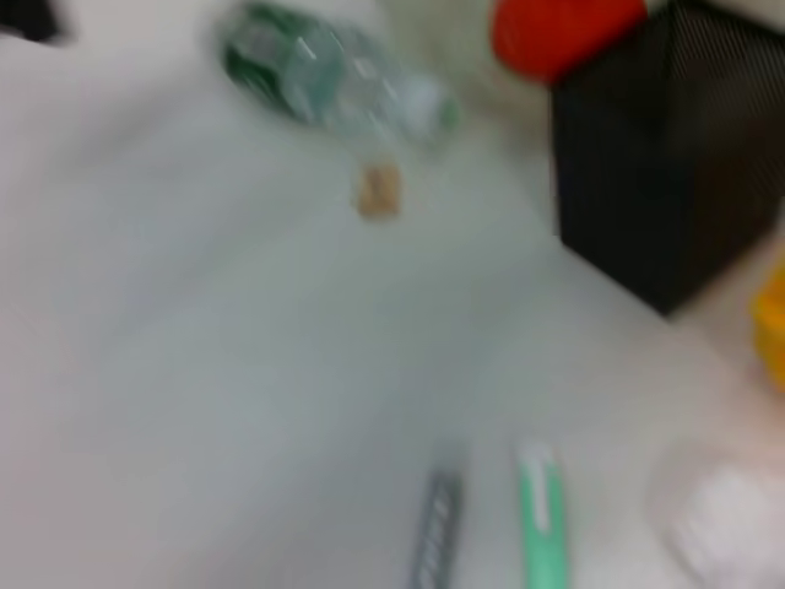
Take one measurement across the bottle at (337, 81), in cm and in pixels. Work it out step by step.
Actual size ≈ 6.5 cm
Edge pixels: (322, 126), (356, 28)
Size in the image = sqrt((356 - 322)^2 + (126 - 28)^2) = 104 px
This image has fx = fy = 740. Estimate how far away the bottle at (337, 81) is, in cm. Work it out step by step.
Depth = focal length * actual size / size in the image = 740 * 6.5 / 104 = 46.2 cm
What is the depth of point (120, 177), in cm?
50.4
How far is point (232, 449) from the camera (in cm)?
35.8
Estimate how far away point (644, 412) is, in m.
0.321
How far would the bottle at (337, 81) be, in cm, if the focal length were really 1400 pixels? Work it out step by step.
Depth = focal length * actual size / size in the image = 1400 * 6.5 / 104 = 87.5 cm
